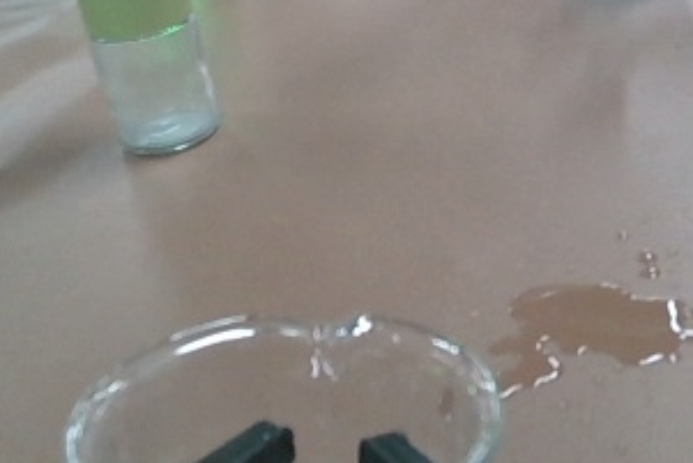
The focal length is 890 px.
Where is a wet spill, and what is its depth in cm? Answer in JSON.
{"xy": [608, 323], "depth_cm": 38.6}
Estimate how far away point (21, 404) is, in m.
0.391
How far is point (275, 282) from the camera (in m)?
0.447
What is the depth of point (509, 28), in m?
0.714
